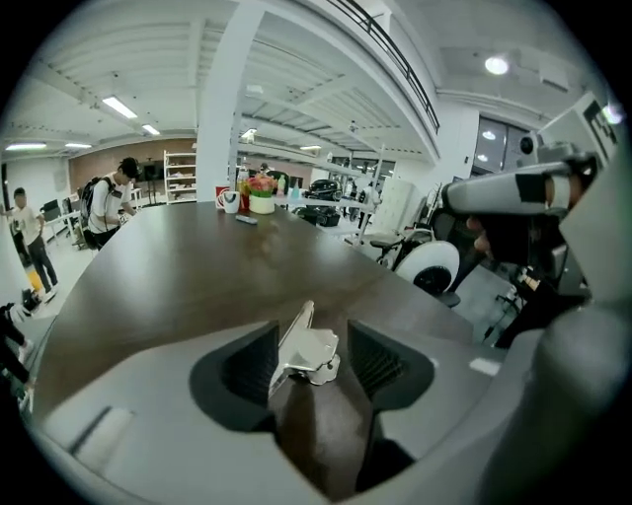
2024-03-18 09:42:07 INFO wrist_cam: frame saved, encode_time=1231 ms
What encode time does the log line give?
1231 ms
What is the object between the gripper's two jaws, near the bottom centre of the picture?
A shiny metal clip
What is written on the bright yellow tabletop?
The tabletop is dark brown, not bright yellow, and no writing can be seen on it.
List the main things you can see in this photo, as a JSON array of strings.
["table", "metal clip", "gripper jaws", "mug", "potted flowers", "people", "shelf", "pillar", "ceiling lights", "railing"]
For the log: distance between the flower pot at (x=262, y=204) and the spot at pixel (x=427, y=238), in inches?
around 37.2 inches
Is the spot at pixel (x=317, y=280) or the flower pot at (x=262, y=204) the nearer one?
the spot at pixel (x=317, y=280)
